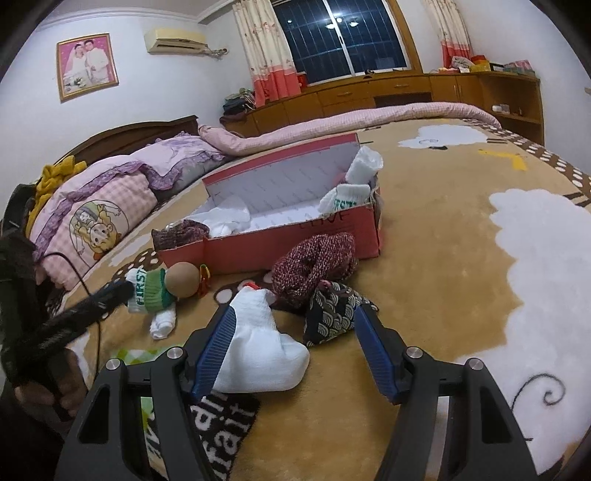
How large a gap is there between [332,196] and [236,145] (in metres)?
1.093

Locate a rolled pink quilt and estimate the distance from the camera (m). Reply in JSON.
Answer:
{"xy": [350, 122], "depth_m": 0.900}

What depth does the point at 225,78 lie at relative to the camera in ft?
7.372

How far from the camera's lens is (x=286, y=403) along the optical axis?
0.384 ft

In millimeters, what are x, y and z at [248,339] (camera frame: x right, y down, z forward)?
(-28, 53, 124)

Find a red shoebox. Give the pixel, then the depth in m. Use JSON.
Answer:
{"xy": [288, 239], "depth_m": 0.202}

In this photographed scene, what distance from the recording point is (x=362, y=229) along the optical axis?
182mm

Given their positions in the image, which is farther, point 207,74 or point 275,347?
point 207,74

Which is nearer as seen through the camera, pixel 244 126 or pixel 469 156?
pixel 469 156

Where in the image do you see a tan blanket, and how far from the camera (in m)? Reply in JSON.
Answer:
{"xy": [443, 259], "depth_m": 0.161}

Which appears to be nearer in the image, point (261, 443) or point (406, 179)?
point (261, 443)

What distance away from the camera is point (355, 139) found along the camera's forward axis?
0.274m

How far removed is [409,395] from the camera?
0.051m

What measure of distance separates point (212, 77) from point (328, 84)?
143.4 centimetres

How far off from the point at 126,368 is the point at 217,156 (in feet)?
4.309

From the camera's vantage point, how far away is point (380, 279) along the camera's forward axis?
0.172 m

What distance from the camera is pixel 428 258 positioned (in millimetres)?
169

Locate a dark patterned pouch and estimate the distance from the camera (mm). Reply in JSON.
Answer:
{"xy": [333, 314], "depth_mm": 135}

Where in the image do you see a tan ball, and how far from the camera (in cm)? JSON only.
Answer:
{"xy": [183, 279], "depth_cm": 21.8}

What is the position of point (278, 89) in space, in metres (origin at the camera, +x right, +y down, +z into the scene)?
(-0.185, -1.705, 2.005)

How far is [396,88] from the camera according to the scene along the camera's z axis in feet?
5.238

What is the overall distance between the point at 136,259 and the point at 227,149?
0.940m
